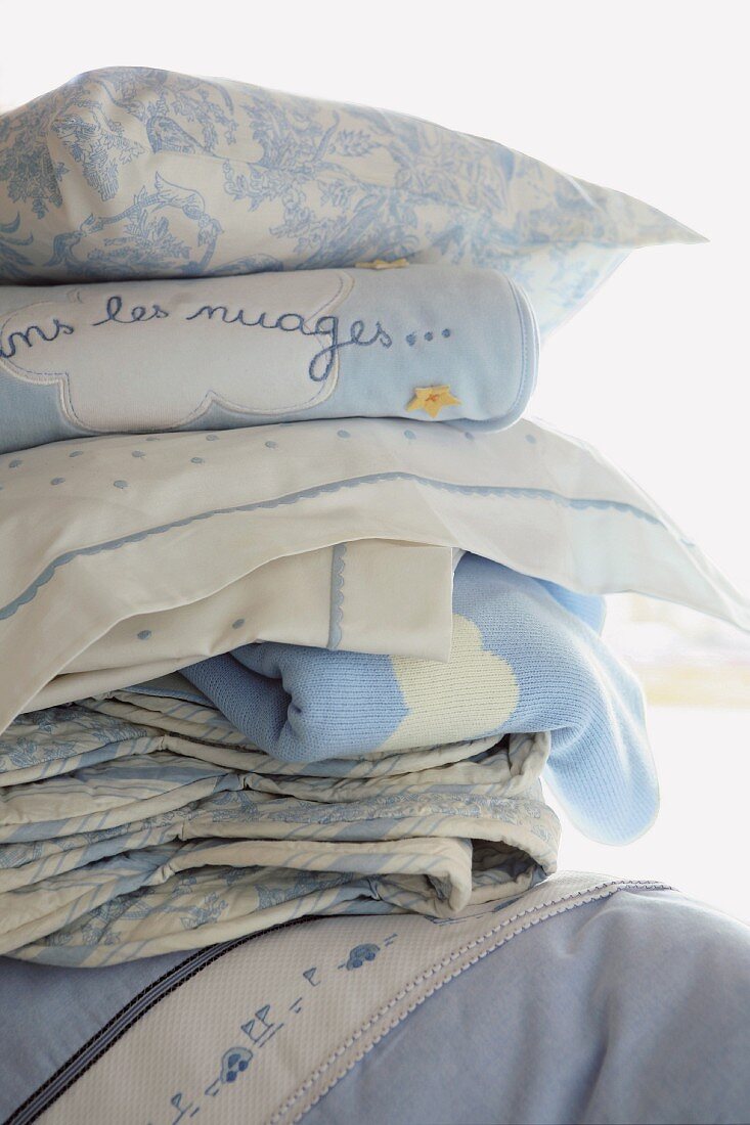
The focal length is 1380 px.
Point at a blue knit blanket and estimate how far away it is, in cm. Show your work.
Position in the image: (464, 694)
Edge pixels: (183, 671), (640, 711)
Apparent size = sqrt((640 - 183)^2 + (711 - 671)^2) = 459 px
True size: about 29.0 cm
Depth = focal length * true size / apparent size = 1380 * 29.0 / 459 = 87.2 cm
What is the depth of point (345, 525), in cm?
86.3
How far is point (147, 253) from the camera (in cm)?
95.3
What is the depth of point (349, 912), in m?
0.844
